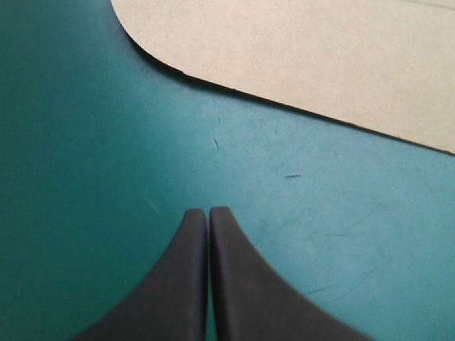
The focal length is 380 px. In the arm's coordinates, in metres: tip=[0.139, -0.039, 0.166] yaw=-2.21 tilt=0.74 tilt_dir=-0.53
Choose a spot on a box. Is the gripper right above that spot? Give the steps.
Box: at (307, 38)
Where the gripper would land: (226, 258)
Offset right in the image ≈ 0.060 m
Offset up in the image ≈ 0.138 m
Image right, in the arm's axes = (cos(yaw), sin(yaw)) = (cos(-2.21), sin(-2.21)) = (-0.597, -0.803)
Image up, in the arm's axes = (-sin(yaw), cos(yaw)) = (0.803, -0.597)
Move = offset right × image right + offset up × image up = 0.060 × (-0.597, -0.803) + 0.138 × (0.803, -0.597) = (0.075, -0.131) m
Goal = tip + move = (0.139, -0.039) + (0.075, -0.131) = (0.214, -0.170) m
Length of the move = √(0.075² + (-0.131)²) = 0.151 m
Lined up (within 0.02 m)? 0.151 ≥ 0.02, so no
